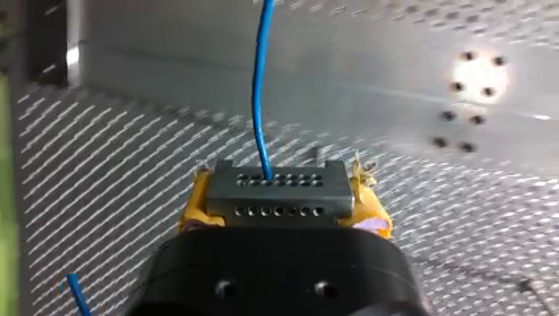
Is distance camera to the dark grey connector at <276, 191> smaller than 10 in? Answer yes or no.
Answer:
yes
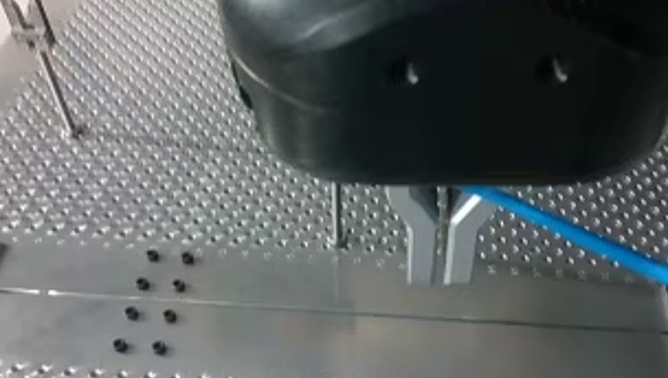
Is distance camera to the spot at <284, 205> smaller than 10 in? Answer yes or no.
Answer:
no
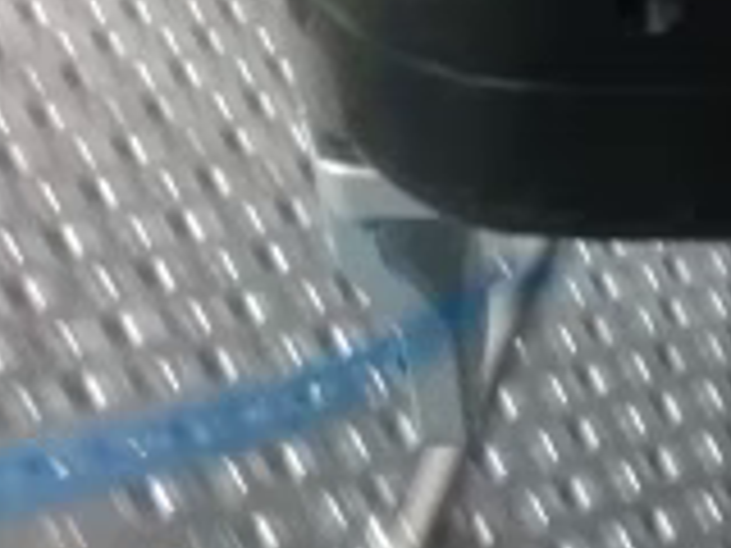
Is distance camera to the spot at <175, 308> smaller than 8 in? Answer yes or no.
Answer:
no
